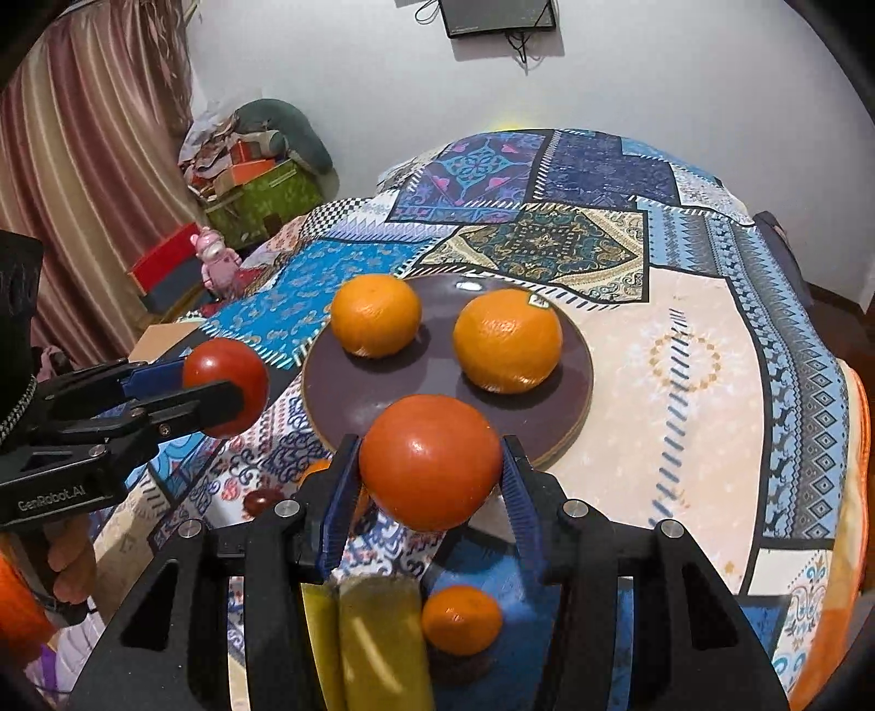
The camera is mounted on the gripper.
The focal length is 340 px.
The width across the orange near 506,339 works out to 6.4 centimeters.
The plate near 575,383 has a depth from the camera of 19.8 centimeters.
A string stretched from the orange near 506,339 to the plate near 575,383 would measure 5.8 centimeters.
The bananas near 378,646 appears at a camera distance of 10.1 centimeters.
